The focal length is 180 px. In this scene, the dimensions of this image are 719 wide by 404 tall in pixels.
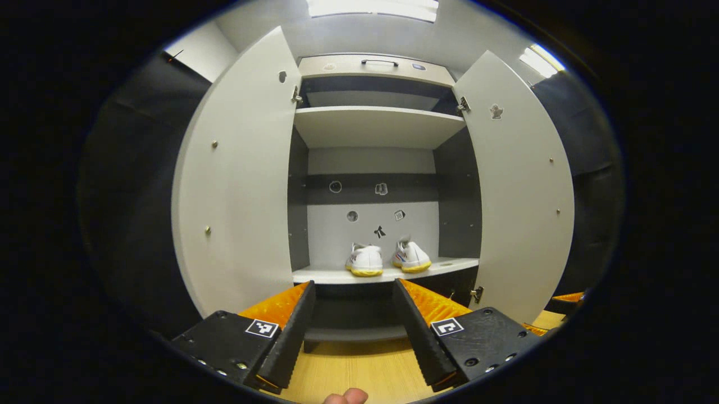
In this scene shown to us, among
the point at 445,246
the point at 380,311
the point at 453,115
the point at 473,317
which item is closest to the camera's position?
the point at 473,317

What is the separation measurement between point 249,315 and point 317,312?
494 mm

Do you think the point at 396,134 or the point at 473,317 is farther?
the point at 396,134

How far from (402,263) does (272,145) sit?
1.236ft

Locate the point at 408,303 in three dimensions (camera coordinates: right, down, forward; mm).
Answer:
(34, 75, 100)

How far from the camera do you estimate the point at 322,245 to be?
2.032 feet

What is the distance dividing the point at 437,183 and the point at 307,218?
1.653 ft

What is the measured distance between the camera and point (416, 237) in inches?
24.96

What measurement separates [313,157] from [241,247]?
0.51 m

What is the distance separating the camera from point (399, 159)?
631 mm

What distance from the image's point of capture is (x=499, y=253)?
0.928 ft

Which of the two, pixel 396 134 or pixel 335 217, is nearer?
pixel 396 134

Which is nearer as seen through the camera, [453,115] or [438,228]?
[453,115]

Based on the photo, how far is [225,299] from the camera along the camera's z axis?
0.12m

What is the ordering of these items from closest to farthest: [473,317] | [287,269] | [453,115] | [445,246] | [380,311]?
[473,317]
[287,269]
[453,115]
[380,311]
[445,246]

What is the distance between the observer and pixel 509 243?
0.26m

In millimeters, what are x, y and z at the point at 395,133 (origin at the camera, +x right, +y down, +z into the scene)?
(114, -251, 504)

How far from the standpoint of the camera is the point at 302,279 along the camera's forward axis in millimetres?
338

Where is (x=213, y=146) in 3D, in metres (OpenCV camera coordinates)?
(-0.142, -0.066, 0.125)

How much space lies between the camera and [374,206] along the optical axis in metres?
0.63

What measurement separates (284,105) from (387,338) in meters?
0.65

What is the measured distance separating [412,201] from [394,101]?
0.41 m

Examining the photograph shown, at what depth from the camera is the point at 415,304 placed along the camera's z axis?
0.318 feet
